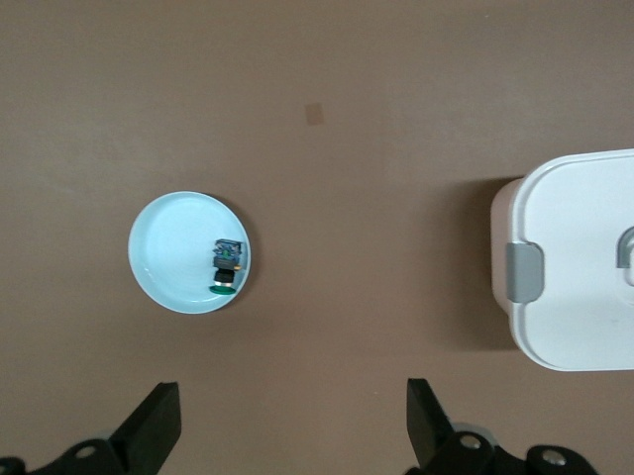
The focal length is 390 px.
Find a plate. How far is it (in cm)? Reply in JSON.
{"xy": [176, 230], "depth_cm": 57.7}
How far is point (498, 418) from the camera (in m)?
0.589
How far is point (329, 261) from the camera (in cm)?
57.3
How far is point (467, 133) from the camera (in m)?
0.535
